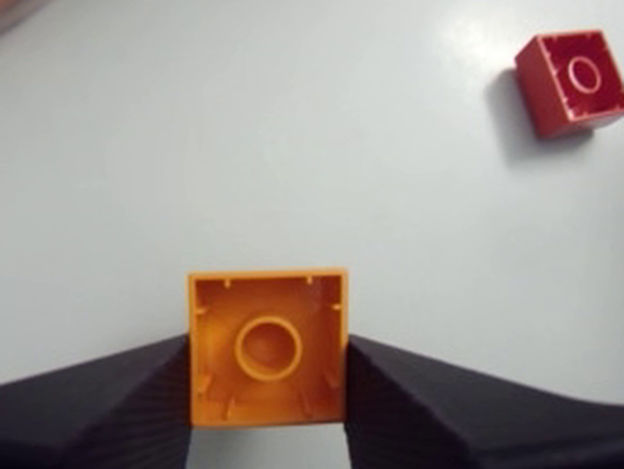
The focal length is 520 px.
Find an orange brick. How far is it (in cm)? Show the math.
Location: (269, 347)
Edges: (266, 272), (266, 424)
Size in pixels = 424 - 272 = 152 px
Physical size ≈ 3.1 cm
Distance = focal length · physical size / size in pixels = 520 · 3.1 / 152 = 10.6 cm
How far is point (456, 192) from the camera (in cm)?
15.8
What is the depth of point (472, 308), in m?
0.15
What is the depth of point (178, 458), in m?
0.09
